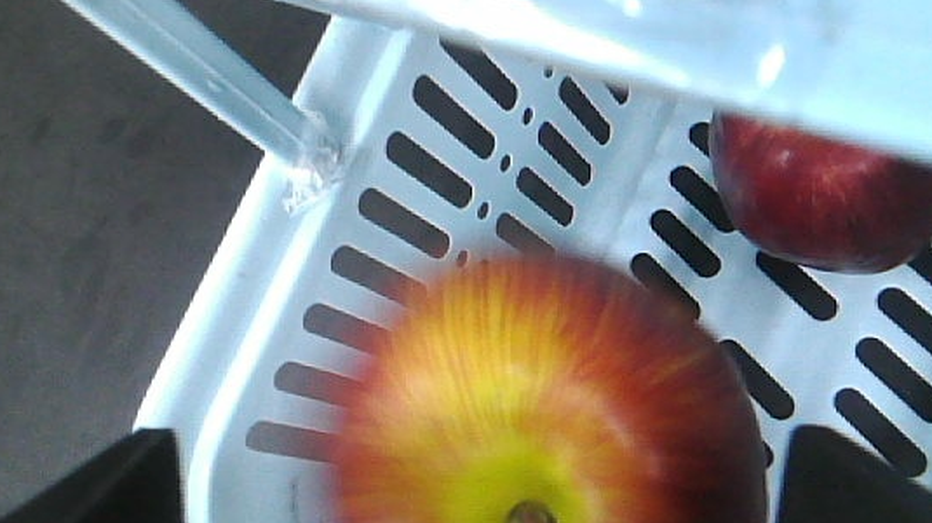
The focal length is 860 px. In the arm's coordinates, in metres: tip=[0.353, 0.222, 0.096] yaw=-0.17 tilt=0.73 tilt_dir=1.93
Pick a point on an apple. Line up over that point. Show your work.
Apple: pixel (544, 522)
Where the gripper would land: (540, 493)
Error right in the picture ~ 0.000 m
Error up in the picture ~ -0.004 m
Picture right, in the arm's axes = (cos(yaw), sin(yaw)) = (cos(-0.17), sin(-0.17)) = (0.986, -0.169)
Picture up, in the arm's axes = (-sin(yaw), cos(yaw)) = (0.169, 0.986)
Move = error right * picture right + error up * picture up = 0.000 * (0.986, -0.169) + (-0.004) * (0.169, 0.986) = (-0.001, -0.004) m
New position = tip + move = (0.353, 0.222) + (-0.001, -0.004) = (0.352, 0.218) m
Distance to move = sqrt((-0.001)**2 + (-0.004)**2) = 0.004 m
Lined up to begin with (within 0.02 m)? 0.004 < 0.02, so yes
